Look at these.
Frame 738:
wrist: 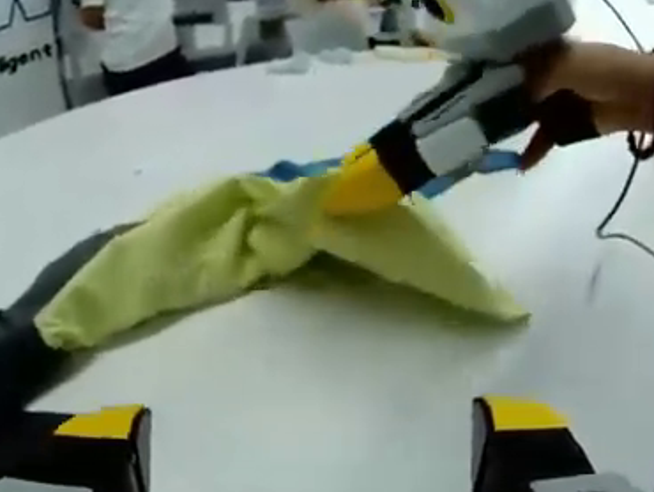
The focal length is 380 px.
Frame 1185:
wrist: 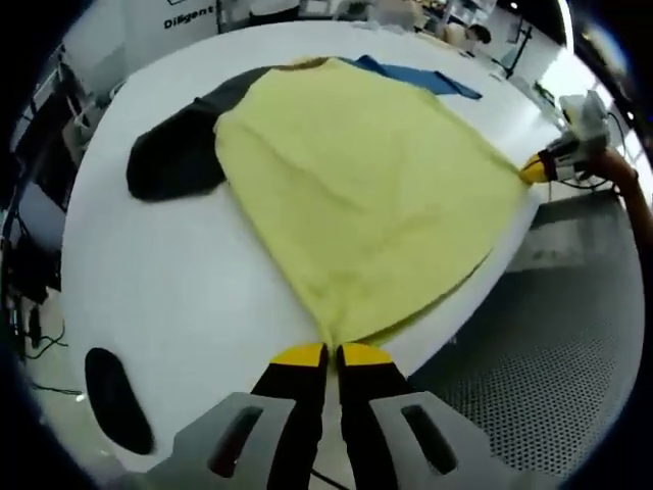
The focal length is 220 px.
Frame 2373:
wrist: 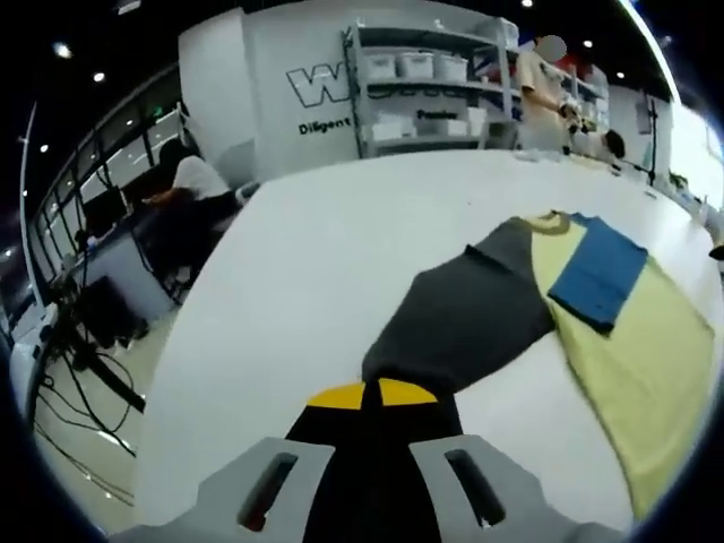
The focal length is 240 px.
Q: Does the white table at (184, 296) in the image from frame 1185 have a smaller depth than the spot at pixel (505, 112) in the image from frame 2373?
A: yep
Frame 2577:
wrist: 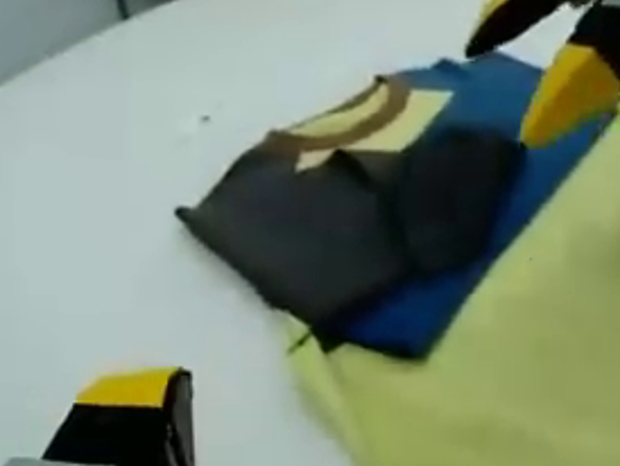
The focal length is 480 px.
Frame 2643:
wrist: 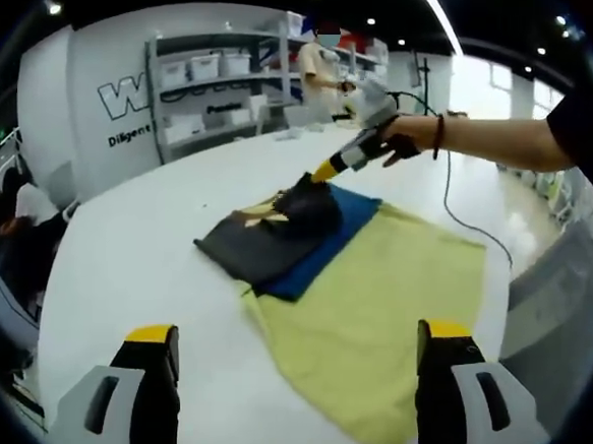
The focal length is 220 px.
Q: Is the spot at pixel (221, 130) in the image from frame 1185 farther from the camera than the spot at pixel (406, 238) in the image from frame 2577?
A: nope
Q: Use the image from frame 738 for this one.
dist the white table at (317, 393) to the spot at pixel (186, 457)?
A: 81 millimetres
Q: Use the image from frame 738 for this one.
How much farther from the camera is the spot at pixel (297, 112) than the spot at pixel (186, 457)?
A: 471 millimetres
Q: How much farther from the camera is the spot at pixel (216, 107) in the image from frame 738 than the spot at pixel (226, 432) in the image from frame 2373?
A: 548 millimetres
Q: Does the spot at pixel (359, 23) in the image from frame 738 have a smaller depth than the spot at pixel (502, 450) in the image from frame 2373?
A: nope
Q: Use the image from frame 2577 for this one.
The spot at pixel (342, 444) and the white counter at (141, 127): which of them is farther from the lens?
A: the white counter at (141, 127)
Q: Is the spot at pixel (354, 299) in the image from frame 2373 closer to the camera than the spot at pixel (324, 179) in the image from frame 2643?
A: yep
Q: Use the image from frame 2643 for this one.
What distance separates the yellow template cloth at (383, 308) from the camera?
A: 224 millimetres
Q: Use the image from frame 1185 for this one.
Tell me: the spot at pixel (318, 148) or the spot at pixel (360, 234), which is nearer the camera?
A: the spot at pixel (360, 234)
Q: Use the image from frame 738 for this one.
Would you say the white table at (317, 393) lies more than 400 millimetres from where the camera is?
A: nope
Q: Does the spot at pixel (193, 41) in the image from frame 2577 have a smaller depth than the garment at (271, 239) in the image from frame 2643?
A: nope
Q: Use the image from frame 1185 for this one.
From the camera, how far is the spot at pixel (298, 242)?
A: 156 millimetres
